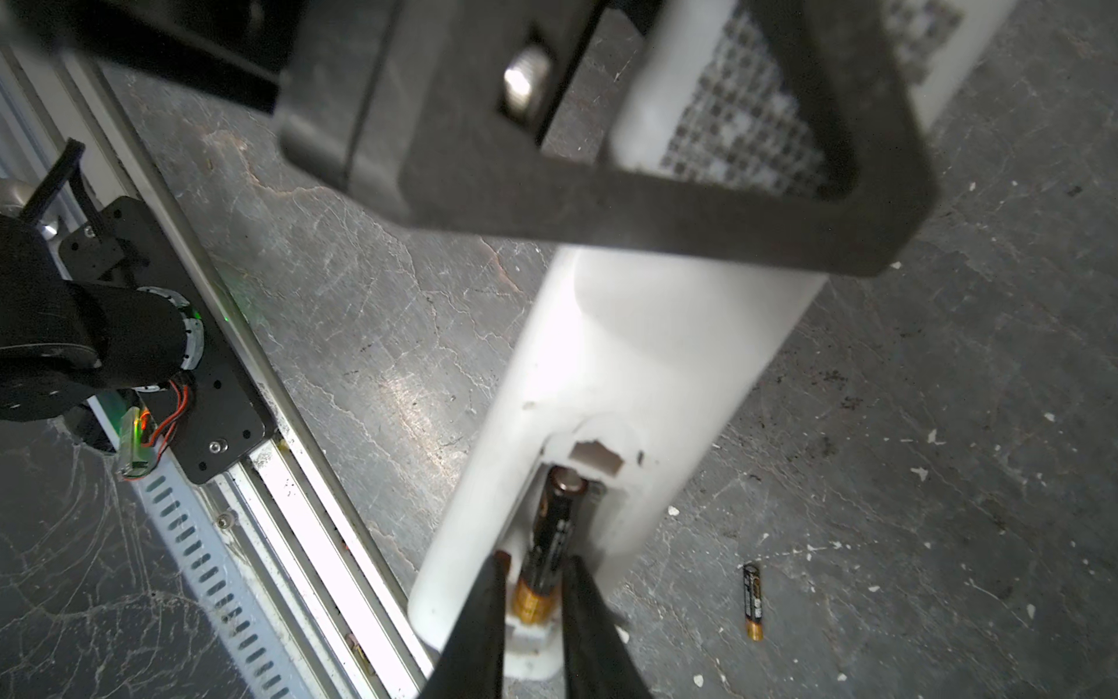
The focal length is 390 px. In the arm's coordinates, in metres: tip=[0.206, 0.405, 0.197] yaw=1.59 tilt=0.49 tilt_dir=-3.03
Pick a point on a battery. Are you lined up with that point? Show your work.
Battery: at (751, 574)
Going straight down, the gripper lands at: (544, 432)
Error right in the image ≈ 0.143 m
Error up in the image ≈ -0.092 m
Image right, in the arm's axes = (cos(yaw), sin(yaw)) = (cos(1.59), sin(1.59)) = (-0.019, 1.000)
Image up, in the arm's axes = (-sin(yaw), cos(yaw)) = (-1.000, -0.019)
Move = error right × image right + error up × image up = 0.143 × (-0.019, 1.000) + (-0.092) × (-1.000, -0.019) = (0.089, 0.145) m
Target = tip + move = (0.206, 0.405) + (0.089, 0.145) = (0.295, 0.550) m
Distance to move = √(0.089² + 0.145²) = 0.170 m
Lined up (within 0.02 m)? 0.170 ≥ 0.02, so no
